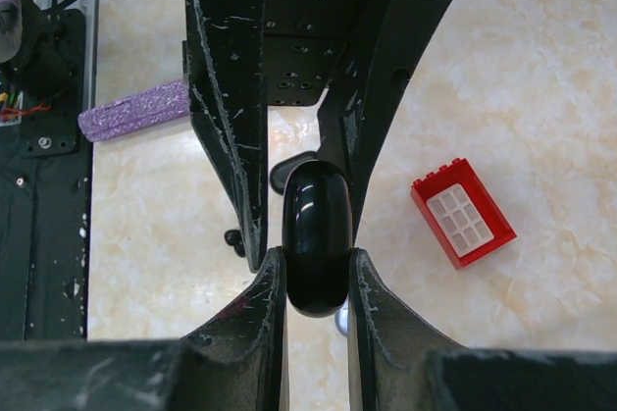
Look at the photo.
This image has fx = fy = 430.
gap fingertips the case:
2.0cm
